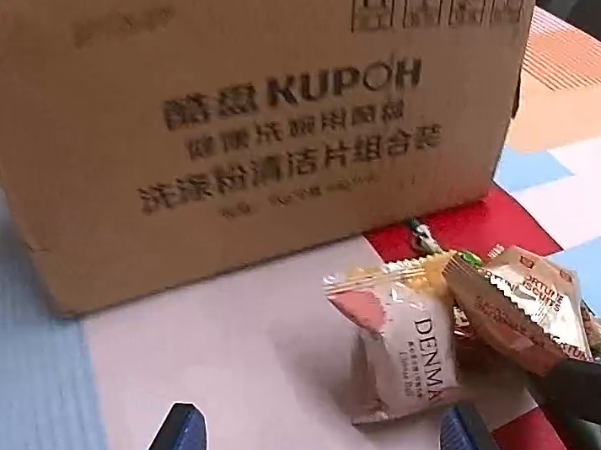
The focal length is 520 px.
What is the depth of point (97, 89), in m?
0.149
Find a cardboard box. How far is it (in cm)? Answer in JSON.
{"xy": [195, 91], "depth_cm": 16.5}
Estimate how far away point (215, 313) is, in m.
0.226
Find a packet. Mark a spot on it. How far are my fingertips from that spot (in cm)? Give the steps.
Where the fingertips would meet: at (321, 418), depth: about 13.1 cm
Packet: at (401, 308), depth: about 17.3 cm
Ahead = object depth - fingertip depth = 17.3 - 13.1 = 4.2 cm
Right of the fingertips: about 2.7 cm
Down from the fingertips: about -2.6 cm
Total distance = sqrt(ahead^2 + right^2 + down^2) = sqrt(4.2^2 + 2.7^2 + (-2.6)^2) = 5.6 cm
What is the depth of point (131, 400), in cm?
19.6
